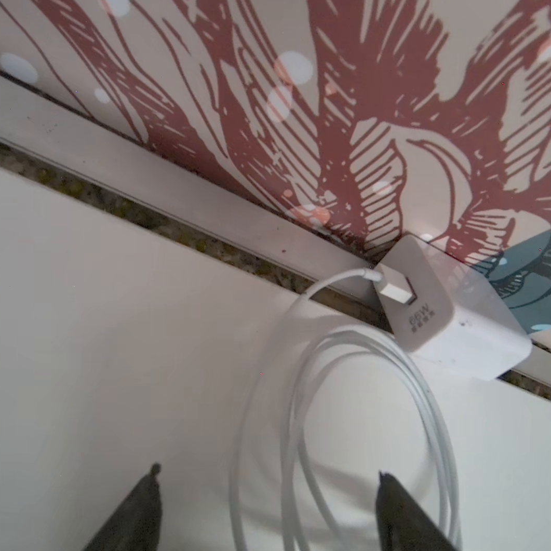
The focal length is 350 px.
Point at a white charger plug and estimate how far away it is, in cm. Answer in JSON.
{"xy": [455, 325], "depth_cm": 13.3}
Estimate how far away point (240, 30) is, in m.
0.101
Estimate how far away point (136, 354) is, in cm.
10.4
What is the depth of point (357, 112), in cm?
11.7
